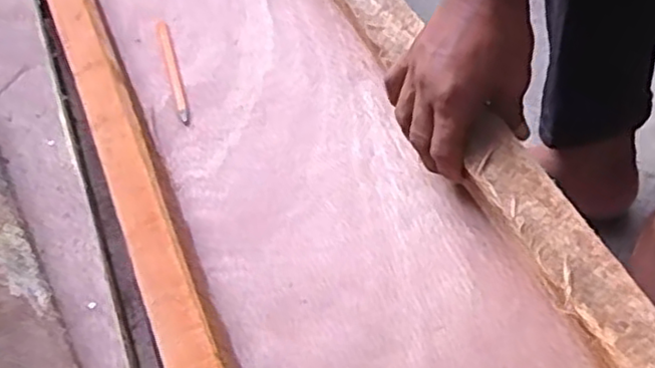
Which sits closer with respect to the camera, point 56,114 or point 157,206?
point 157,206

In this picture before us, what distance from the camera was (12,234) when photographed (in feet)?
1.69

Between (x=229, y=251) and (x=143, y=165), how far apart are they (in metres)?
0.10

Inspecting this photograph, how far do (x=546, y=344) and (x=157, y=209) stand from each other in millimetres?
318

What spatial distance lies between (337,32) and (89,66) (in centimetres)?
24.2

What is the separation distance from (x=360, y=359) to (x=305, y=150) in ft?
0.66

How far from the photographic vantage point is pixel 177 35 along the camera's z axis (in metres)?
0.74

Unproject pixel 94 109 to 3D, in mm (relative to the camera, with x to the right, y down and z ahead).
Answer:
(-211, -66, 637)

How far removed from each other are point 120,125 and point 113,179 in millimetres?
56

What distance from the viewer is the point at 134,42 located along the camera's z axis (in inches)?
29.95

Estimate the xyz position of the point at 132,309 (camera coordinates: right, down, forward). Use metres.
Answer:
(-0.168, 0.109, 0.594)

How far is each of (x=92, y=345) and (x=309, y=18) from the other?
382 millimetres

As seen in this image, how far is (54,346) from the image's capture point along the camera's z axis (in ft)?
1.50

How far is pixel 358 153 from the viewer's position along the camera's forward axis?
594 mm

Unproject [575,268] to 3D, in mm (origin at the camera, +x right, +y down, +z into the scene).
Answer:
(156, 53, 420)

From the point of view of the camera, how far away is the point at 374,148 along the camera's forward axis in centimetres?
59.1

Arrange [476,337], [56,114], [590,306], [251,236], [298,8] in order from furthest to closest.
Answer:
[298,8] > [56,114] > [251,236] > [476,337] > [590,306]

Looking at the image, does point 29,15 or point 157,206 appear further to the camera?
point 29,15

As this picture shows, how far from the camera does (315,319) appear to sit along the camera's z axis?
20.56 inches

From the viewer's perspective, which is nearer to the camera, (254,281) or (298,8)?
(254,281)

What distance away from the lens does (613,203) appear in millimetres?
682

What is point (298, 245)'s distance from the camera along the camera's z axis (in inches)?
22.23

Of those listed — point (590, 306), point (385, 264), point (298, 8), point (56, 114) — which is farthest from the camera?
point (298, 8)
